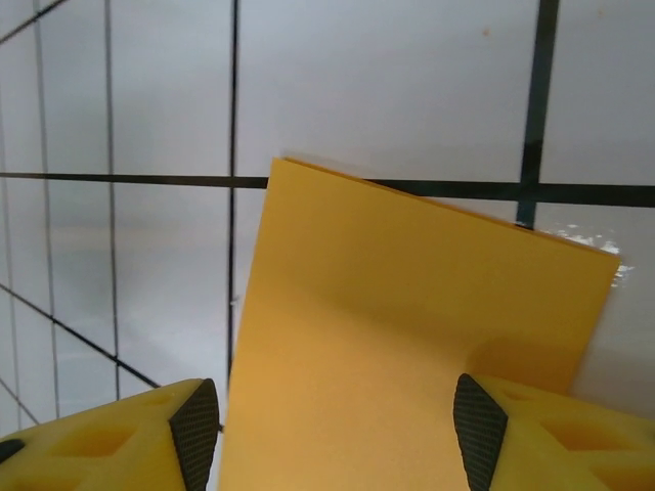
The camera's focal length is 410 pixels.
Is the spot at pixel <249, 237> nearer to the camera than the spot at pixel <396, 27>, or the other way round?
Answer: the spot at pixel <396, 27>
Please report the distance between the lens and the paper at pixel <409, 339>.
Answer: 0.105 m
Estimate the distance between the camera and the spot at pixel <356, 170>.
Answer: 0.113 m
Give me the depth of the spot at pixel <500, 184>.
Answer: 0.089 m
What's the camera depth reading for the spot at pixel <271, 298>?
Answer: 0.137 m
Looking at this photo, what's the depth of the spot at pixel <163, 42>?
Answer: 0.168 m
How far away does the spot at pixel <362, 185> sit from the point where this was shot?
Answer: 0.111 m
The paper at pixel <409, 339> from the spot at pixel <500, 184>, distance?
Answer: 0.044 m
